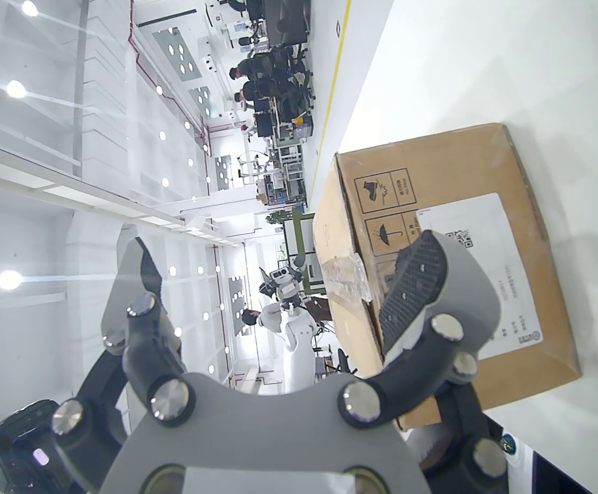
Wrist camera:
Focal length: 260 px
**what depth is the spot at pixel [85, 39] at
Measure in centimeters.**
Roughly 342.3 cm.

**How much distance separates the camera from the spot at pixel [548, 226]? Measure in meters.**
The spot at pixel [548, 226] sits about 0.211 m away.

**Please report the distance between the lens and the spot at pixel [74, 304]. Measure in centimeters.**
It's roughly 403.6 cm from the lens.

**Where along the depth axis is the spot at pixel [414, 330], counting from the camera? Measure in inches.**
2.9 in or so.

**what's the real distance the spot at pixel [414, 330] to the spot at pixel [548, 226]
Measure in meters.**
Roughly 0.227 m.

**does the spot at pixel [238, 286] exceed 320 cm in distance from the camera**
yes

